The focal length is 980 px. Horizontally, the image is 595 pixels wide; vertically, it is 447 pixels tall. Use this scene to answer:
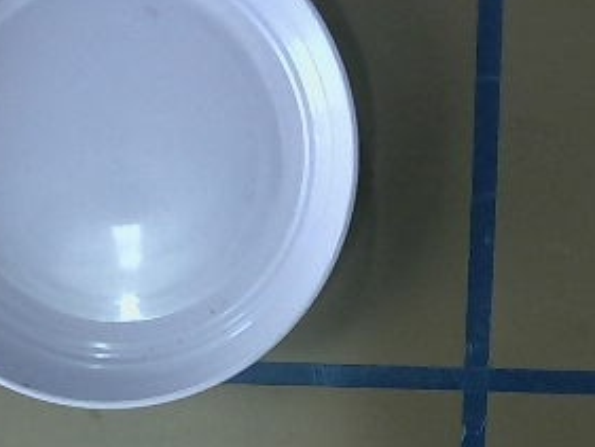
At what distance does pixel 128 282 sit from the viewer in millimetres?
404

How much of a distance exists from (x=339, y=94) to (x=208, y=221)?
0.247 ft

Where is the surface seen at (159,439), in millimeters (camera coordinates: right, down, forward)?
(-59, 92, 413)

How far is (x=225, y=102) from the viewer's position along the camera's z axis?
39.6 centimetres

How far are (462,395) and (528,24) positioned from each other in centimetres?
15.2

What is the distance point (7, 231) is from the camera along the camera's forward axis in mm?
403

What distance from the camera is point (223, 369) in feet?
1.26

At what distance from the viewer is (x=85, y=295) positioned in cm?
40.5

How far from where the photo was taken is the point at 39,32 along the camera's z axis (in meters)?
0.39

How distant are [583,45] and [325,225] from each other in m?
0.12

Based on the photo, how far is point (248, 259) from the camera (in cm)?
39.9

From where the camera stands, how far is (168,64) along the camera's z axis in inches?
15.58

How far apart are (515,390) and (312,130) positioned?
136 millimetres

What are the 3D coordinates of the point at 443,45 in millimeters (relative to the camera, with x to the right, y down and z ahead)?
(58, -71, 396)

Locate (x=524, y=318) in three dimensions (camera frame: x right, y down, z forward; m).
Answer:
(0.092, 0.039, 0.403)

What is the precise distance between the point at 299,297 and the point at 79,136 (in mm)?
112

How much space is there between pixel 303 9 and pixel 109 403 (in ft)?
0.56

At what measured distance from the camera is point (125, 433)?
0.41 m
